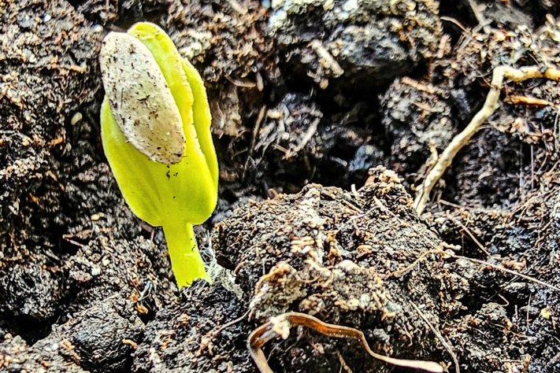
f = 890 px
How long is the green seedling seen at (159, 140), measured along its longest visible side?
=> 2.4 centimeters
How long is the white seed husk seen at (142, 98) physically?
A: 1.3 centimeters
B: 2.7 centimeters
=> A
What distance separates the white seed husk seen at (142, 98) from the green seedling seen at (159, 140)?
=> 0.4 centimeters
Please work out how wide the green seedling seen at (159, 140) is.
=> 1.0 centimeters
